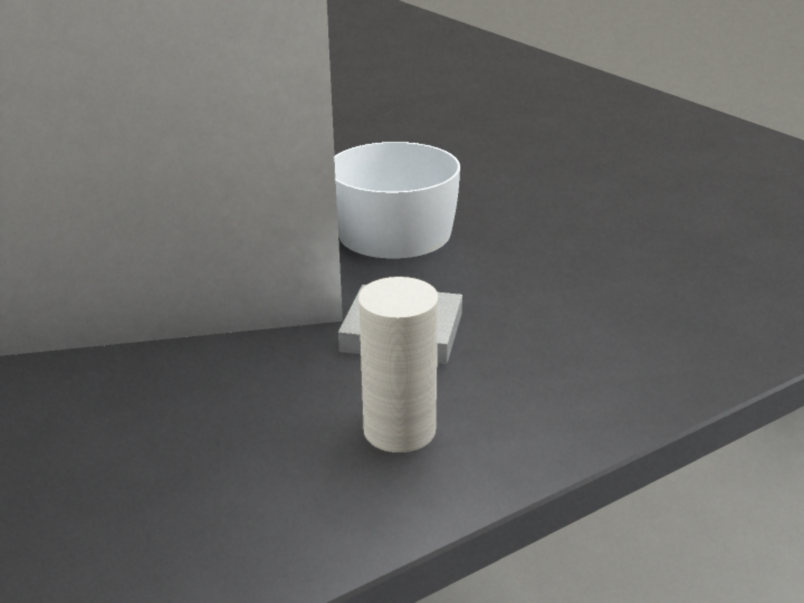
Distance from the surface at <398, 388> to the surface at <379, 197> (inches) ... 9.0
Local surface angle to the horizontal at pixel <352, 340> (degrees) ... 90
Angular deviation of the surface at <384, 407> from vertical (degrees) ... 0
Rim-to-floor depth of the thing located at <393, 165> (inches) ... 2.1
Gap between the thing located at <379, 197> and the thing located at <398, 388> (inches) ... 7.3
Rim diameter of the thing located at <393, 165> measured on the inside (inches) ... 4.1
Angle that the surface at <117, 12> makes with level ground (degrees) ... 90
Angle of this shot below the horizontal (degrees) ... 31
